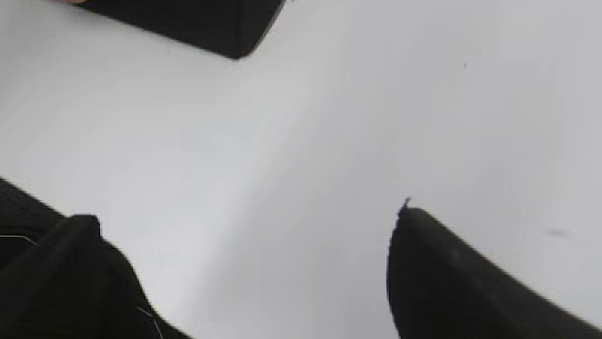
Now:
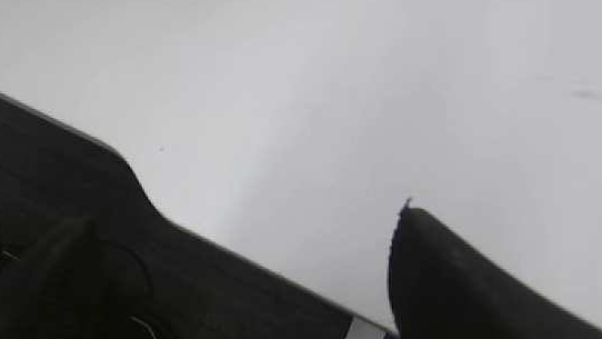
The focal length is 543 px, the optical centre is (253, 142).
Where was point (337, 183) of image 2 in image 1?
[315, 304]
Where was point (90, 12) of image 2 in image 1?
[107, 119]
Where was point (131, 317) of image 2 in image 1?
[138, 306]
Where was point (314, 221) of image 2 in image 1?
[292, 338]
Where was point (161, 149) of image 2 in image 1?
[163, 258]
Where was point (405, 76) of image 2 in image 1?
[388, 206]
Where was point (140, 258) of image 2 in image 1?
hidden
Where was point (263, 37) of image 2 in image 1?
[262, 156]
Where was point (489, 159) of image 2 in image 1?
hidden
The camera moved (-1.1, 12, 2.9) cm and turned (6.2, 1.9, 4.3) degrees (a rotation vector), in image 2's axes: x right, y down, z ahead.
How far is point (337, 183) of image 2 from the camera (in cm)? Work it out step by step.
In image 1: (315, 304)
Lens distortion: small
Without the rotation = (315, 304) rotated by (-6.2, -1.9, -4.3) degrees = (314, 365)
Disparity in y = 365 − 183 = 182 px
Pixels from centre = 365 − 142 = 223 px
Depth = (focal length × move down − pixels from centre × move ahead) / disparity = (543 × 12 − 223 × 2.9) / 182 = (6516 − 646.7) / 182 = 5869.3 / 182 = 32.2 cm
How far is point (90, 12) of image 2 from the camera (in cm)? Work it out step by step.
In image 1: (107, 119)
Lens distortion: small
Without the rotation = (107, 119) rotated by (-6.2, -1.9, -4.3) degrees = (88, 190)
Disparity in y = 190 − 12 = 178 px
Pixels from centre = 190 − 142 = 48 px
Depth = (focal length × move down − pixels from centre × move ahead) / disparity = (543 × 12 − 48 × 2.9) / 178 = (6516 − 139.2) / 178 = 6376.8 / 178 = 35.8 cm
